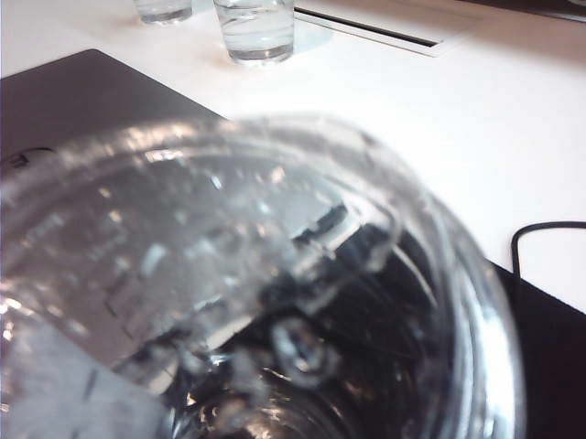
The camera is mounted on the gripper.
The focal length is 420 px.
To be level with the cup at pixel <257, 26>, the gripper must still advance 33.4cm.
To line the gripper up with the cup at pixel <257, 26>, it should move 3.3cm to the left and 3.4cm up.
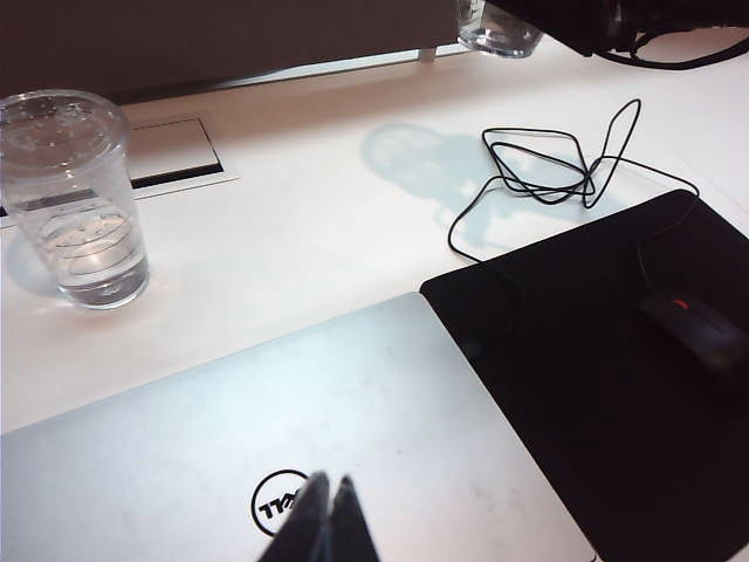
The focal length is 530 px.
To be level with the round Dell logo at pixel <272, 504>, the gripper must still advance 15.7cm.
To line the gripper up with the round Dell logo at pixel <272, 504>, it should move 6.2cm to the left and 20.0cm down.
